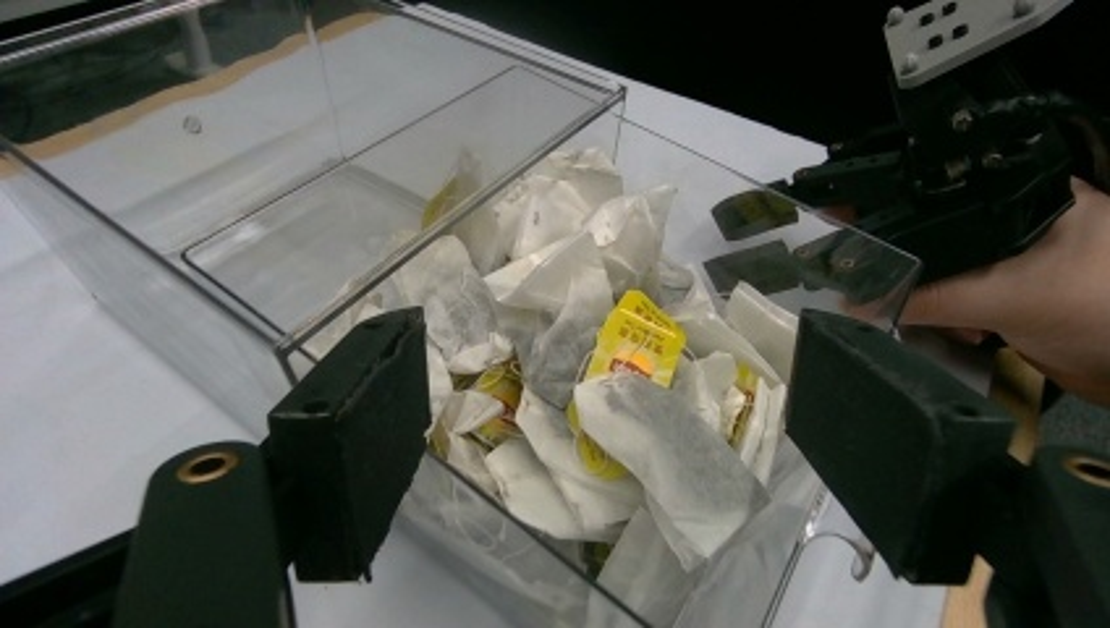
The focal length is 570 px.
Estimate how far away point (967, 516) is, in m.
0.066
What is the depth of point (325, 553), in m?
0.069
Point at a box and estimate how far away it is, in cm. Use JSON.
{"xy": [229, 202], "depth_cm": 31.5}
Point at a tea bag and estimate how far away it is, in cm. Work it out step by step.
Pixel: (702, 490)
Edge pixels: (612, 374), (729, 535)
Apparent span = sqrt((729 - 612)**2 + (535 - 374)**2) = 199 px
Physical span ~ 5.5 cm
Depth = focal length * physical span / apparent span = 570 * 5.5 / 199 = 15.8 cm
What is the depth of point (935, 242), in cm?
22.0
